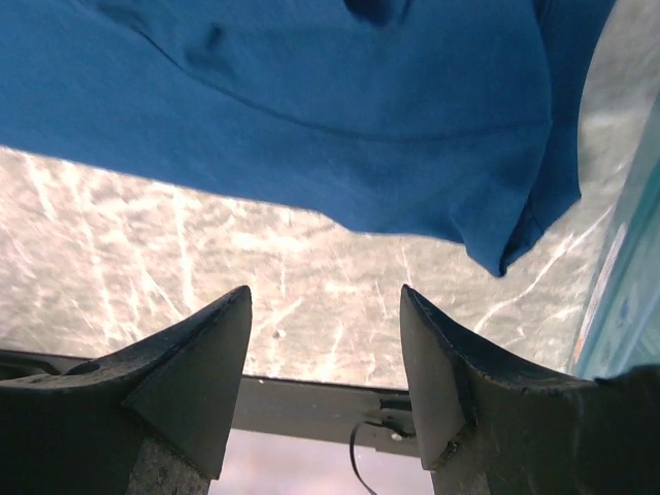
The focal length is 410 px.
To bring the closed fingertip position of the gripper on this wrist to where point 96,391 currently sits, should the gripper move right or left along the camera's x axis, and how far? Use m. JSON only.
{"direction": "left", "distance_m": 0.029}

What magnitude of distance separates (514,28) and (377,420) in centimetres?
35.3

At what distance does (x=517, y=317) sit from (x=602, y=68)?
0.158m

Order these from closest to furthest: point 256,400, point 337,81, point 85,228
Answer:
point 337,81 → point 85,228 → point 256,400

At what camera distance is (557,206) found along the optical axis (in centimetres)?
19.5

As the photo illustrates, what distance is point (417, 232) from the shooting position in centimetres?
22.3

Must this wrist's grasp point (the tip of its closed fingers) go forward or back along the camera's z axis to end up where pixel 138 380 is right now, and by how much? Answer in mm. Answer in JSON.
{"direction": "back", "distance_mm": 80}

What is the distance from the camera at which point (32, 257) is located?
0.340 metres

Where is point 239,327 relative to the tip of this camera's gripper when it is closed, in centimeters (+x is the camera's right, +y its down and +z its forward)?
(-2.7, 0.8, -1.7)

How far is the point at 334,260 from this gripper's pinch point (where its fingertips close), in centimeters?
11.7

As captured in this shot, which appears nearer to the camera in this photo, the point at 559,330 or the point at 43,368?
the point at 559,330

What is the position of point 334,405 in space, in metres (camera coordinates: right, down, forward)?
(-0.004, 0.158, 0.399)

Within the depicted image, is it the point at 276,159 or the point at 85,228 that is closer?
the point at 276,159

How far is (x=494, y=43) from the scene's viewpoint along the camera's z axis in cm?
15.8

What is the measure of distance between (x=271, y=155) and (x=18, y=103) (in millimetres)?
152

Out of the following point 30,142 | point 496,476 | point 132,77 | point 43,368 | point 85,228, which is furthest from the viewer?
point 43,368

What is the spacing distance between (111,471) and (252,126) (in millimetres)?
170

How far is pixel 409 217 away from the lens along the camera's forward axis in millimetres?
215

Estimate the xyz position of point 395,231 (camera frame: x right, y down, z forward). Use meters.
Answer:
(0.032, -0.008, 0.224)

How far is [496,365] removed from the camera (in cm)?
7.8

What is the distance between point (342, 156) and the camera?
0.202 m

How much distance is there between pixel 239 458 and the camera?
1.755ft

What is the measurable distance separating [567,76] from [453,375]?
0.473ft

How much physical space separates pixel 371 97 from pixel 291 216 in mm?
94

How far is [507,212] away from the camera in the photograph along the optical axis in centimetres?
19.9

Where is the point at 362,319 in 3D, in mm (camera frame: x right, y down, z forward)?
(18, 55, 301)

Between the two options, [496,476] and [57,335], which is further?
[57,335]
